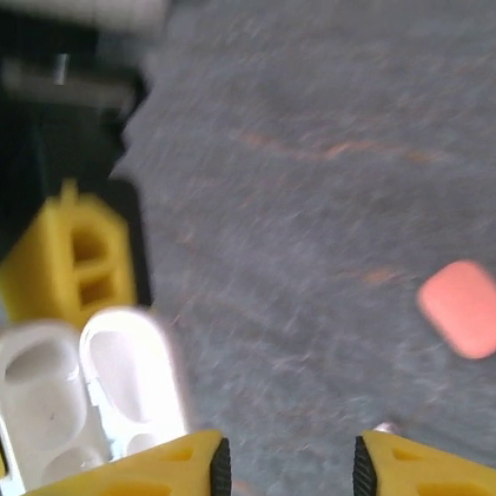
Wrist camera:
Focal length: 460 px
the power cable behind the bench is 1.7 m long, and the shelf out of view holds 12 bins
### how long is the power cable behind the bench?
1.7 m

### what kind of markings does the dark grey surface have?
pale and rusty streaks

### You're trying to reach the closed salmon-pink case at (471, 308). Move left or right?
Right.

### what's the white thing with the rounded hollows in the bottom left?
it looks like a small white open case with rounded hollows inside.

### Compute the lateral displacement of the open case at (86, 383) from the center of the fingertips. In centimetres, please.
Roughly 5.0 cm to the left.

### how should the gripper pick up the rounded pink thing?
gently, by its opposite sides

